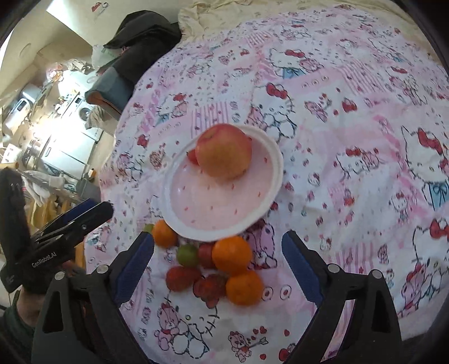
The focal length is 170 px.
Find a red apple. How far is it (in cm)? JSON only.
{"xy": [224, 151], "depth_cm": 21.7}
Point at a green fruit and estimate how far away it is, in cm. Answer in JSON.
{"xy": [187, 255], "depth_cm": 20.6}
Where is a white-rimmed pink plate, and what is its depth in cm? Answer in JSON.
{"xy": [269, 196], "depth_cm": 20.1}
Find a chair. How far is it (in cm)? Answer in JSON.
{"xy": [135, 50], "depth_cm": 63.1}
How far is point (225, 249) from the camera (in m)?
0.168
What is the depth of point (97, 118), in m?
0.724
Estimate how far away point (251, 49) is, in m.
0.373
